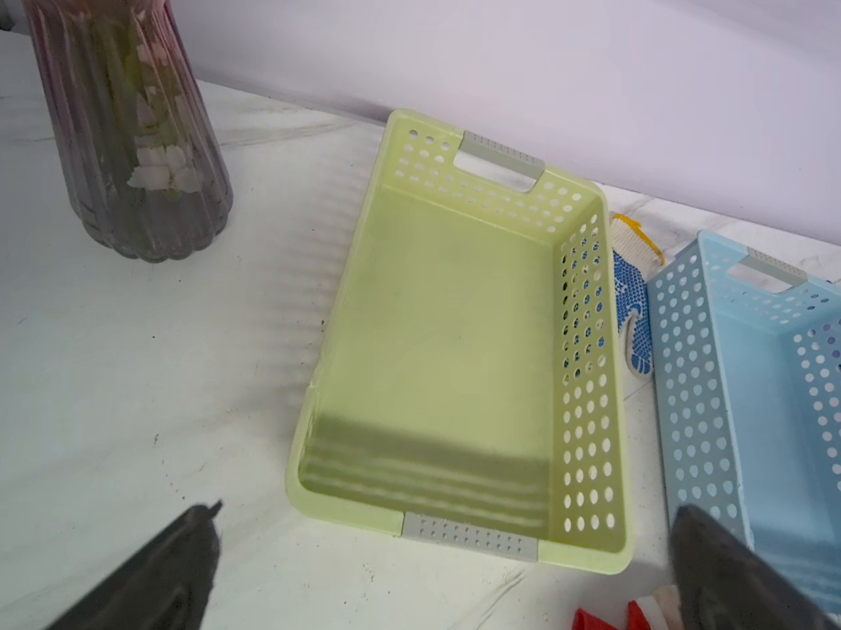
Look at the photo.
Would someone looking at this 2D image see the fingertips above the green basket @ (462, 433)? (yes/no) no
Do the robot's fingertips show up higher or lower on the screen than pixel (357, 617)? higher
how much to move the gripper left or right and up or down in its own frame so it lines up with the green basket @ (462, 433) right 1.0 centimetres; down 17.4 centimetres
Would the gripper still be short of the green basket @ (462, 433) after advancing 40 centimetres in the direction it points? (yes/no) no
